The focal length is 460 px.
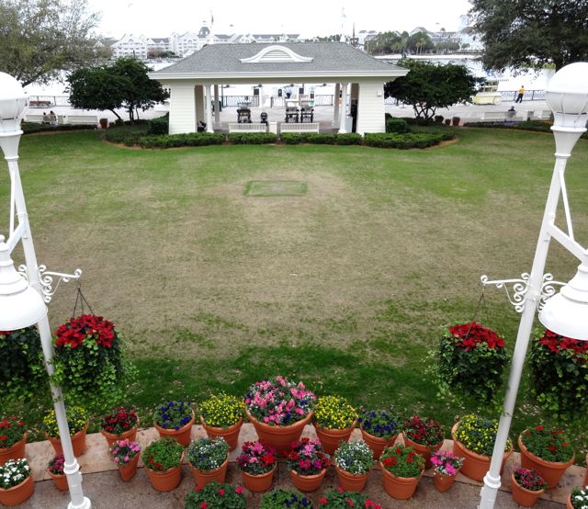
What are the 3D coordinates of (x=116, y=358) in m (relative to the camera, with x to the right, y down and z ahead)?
(-1.40, 0.82, 3.60)

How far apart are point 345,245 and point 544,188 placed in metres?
7.55

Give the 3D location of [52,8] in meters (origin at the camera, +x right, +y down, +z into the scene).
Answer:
(-10.88, -11.08, 20.64)

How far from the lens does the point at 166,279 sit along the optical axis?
8.23 metres

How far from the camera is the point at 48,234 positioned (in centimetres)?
1009

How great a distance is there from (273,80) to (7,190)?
40.6 ft

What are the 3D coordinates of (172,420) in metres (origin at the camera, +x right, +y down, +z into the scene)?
(-1.20, 1.64, 4.52)

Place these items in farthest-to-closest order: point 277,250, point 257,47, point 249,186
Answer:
point 257,47 > point 249,186 > point 277,250

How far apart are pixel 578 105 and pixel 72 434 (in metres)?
4.82

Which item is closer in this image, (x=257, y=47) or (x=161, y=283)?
(x=161, y=283)

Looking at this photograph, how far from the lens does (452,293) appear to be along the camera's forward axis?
775 centimetres

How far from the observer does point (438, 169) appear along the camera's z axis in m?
15.6

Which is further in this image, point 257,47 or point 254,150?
point 257,47

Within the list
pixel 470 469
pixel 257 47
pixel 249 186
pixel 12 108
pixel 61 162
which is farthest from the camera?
pixel 257 47

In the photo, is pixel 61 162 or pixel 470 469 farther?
pixel 61 162

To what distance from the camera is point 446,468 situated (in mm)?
3988

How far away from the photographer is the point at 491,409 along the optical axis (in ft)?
11.3

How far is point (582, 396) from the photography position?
9.98 feet

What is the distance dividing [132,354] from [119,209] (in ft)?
21.5

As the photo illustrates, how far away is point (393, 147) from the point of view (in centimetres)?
1908

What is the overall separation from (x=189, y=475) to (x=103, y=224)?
792 cm

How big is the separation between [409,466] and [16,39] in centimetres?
2186

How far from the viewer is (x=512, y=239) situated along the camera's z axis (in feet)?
32.6
